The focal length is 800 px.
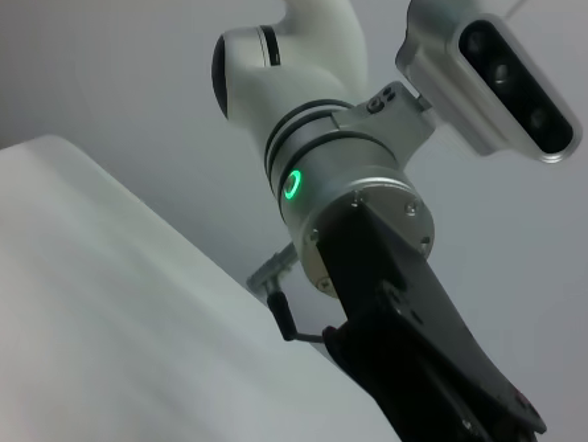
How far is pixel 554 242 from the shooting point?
2.503 ft

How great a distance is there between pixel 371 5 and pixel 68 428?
46.9 centimetres

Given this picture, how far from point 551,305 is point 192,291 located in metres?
0.363

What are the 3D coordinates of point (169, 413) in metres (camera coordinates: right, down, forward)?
(-0.072, 0.111, 0.467)

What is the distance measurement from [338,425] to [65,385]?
293 mm

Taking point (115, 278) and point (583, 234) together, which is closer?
point (115, 278)

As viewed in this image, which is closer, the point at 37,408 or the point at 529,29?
the point at 37,408

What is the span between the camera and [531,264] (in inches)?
30.31

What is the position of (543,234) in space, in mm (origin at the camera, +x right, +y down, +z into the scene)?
(239, 13, 761)

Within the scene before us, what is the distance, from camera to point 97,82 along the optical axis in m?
0.740

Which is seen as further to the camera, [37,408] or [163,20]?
[163,20]

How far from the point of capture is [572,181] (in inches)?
29.35

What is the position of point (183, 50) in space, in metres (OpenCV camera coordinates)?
(-0.100, -0.154, 0.730)

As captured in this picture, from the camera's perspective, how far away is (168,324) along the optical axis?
0.556 m

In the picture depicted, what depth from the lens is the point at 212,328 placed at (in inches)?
24.01

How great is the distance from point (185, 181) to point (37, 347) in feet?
1.174

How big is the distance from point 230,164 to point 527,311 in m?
0.324

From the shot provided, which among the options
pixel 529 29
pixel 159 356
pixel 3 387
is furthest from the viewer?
pixel 529 29

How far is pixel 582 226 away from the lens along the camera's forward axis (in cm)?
75.7

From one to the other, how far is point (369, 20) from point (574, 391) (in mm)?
419

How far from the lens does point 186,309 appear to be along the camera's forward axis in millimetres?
605

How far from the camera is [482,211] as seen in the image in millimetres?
758

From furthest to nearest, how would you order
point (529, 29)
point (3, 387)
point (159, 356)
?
point (529, 29), point (159, 356), point (3, 387)
